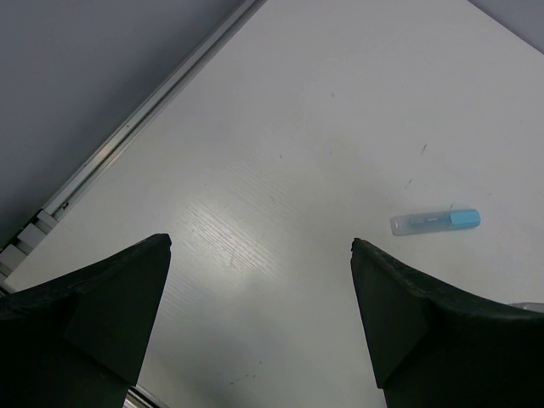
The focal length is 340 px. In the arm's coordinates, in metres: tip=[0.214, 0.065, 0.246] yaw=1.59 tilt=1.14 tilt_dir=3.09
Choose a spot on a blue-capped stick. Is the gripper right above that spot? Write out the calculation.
Blue-capped stick: at (435, 222)
Spot straight below the gripper: (234, 272)
Error right in the picture ≈ 0.243 m
Error up in the picture ≈ 0.063 m
Picture right, in the arm's axes = (cos(yaw), sin(yaw)) = (cos(1.59), sin(1.59)) = (-0.019, 1.000)
Picture up, in the arm's axes = (-sin(yaw), cos(yaw)) = (-1.000, -0.019)
Move = error right * picture right + error up * picture up = 0.243 * (-0.019, 1.000) + 0.063 * (-1.000, -0.019) = (-0.068, 0.242) m
Target = tip + move = (0.214, 0.065) + (-0.068, 0.242) = (0.146, 0.307) m
Length of the move = sqrt((-0.068)^2 + 0.242^2) = 0.251 m
Lined up (within 0.02 m)? 0.251 >= 0.02, so no
